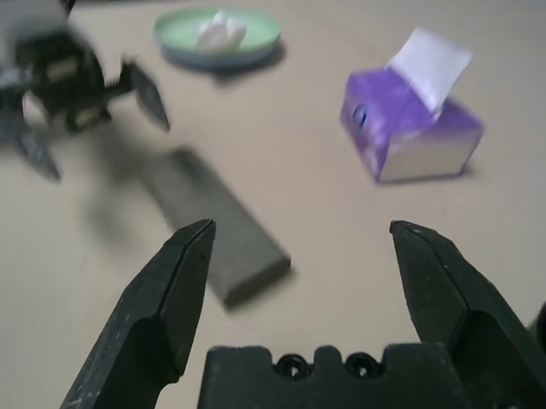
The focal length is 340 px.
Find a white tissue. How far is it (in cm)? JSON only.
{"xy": [429, 61], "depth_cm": 31.5}
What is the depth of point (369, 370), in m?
0.062
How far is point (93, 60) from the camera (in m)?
0.235
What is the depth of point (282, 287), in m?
0.256
